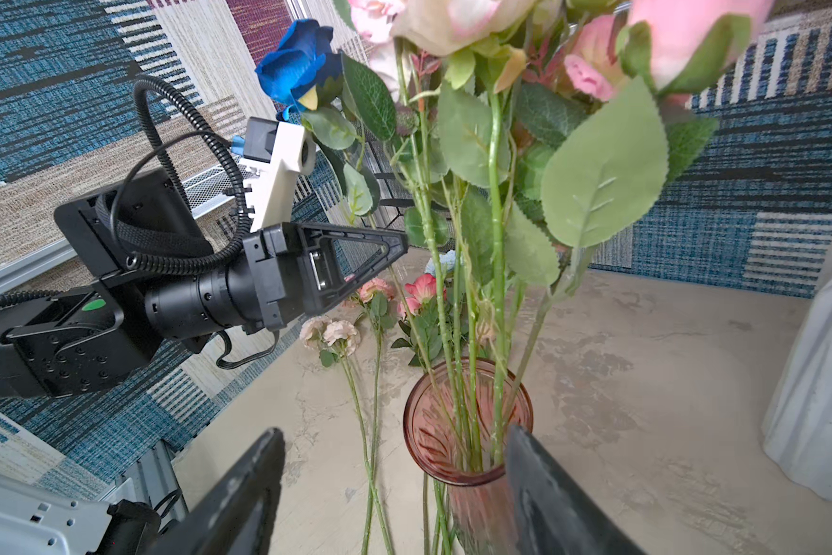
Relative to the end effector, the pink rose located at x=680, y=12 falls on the right.
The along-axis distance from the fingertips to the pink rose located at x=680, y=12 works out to 78 mm.
